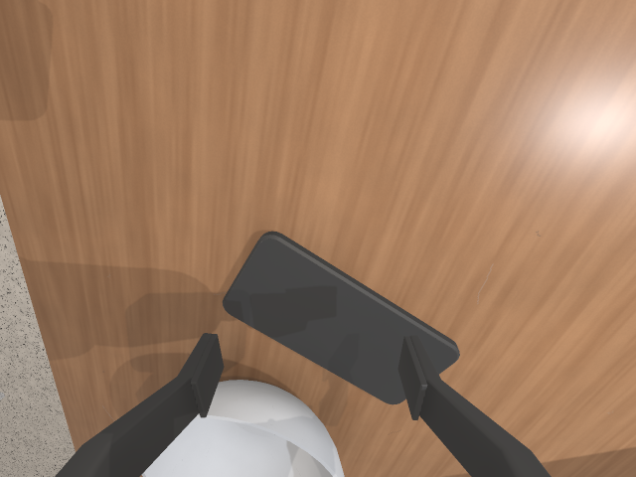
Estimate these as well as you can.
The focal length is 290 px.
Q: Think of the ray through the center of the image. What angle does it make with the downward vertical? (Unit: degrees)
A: 26
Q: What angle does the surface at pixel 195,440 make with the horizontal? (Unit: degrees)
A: 48
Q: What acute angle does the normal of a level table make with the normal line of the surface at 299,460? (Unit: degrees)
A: 43
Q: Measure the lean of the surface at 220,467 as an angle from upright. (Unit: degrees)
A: 35
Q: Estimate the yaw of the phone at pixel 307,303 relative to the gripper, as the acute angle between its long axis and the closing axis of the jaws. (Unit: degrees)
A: 32
